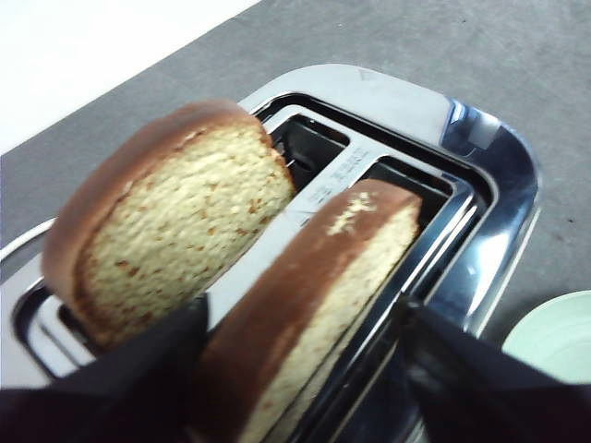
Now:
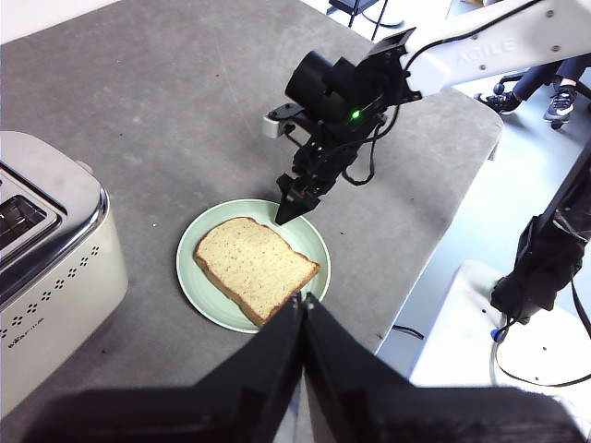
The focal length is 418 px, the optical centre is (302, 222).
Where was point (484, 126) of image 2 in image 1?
out of view
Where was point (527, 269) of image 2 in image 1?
out of view
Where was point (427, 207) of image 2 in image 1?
out of view
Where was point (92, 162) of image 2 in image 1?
hidden
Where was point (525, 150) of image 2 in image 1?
out of view
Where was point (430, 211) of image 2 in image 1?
out of view
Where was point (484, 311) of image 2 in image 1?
out of view
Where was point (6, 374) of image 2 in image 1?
out of view
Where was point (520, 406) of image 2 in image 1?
on the gripper
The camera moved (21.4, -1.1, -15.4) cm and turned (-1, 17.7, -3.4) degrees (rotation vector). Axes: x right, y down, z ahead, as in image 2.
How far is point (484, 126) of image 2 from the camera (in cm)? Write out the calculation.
Match in image 1: out of view, so can't triangulate
Estimated depth ≈ 86.2 cm
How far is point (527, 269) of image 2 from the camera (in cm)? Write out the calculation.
Match in image 1: out of view, so can't triangulate
Estimated depth ≈ 52.5 cm
